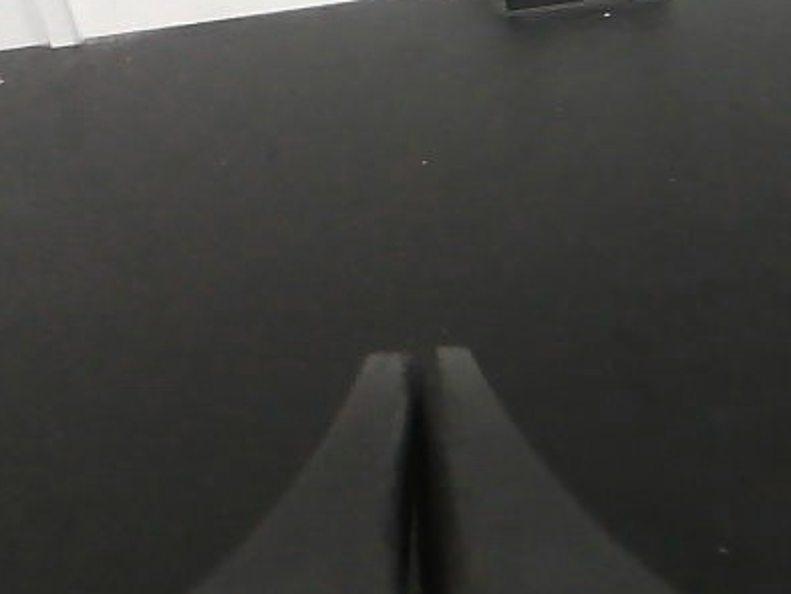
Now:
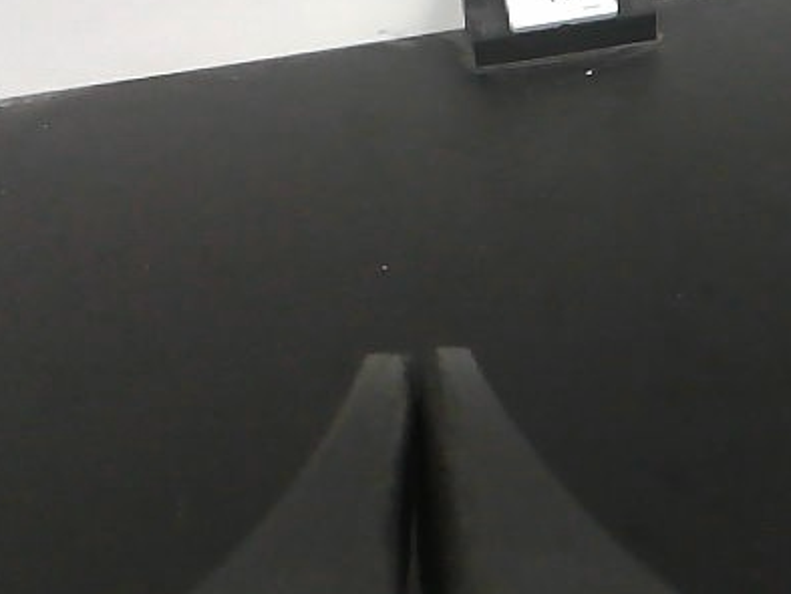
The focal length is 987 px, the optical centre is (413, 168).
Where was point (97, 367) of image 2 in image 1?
[187, 234]
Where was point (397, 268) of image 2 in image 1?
[435, 164]
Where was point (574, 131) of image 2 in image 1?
[591, 61]
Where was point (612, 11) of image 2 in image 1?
out of view
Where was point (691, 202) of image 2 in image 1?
[687, 114]
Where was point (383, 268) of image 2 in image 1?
[423, 164]
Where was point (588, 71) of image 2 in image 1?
[606, 13]
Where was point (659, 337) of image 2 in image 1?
[652, 210]
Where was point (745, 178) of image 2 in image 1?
[736, 96]
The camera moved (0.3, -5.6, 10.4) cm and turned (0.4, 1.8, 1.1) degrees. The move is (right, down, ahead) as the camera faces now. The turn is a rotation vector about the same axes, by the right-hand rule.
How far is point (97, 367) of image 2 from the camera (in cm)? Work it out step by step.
Same point in image 1: (187, 234)
Lens distortion: small
With the camera's turn undone = (187, 234) rotated by (-0.4, -1.8, -1.1) degrees = (155, 246)
Shift in y = 246 - 367 = -121 px
Pixels from centre = 246 - 168 = 78 px
Depth = (focal length * move down - pixels from centre * move ahead) / shift = (987 * (-5.6) - 78 * 10.4) / (-121) = (-5527.2 - 811.2) / (-121) = -6338.4 / (-121) = 52.4 cm
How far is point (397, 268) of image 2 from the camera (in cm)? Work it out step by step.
Same point in image 1: (435, 164)
Lens distortion: small
With the camera's turn undone = (435, 164) rotated by (-0.4, -1.8, -1.1) degrees = (404, 171)
Shift in y = 171 - 268 = -97 px
Pixels from centre = 171 - 168 = 3 px
Depth = (focal length * move down - pixels from centre * move ahead) / shift = (987 * (-5.6) - 3 * 10.4) / (-97) = (-5527.2 - 31.2) / (-97) = -5558.4 / (-97) = 57.3 cm
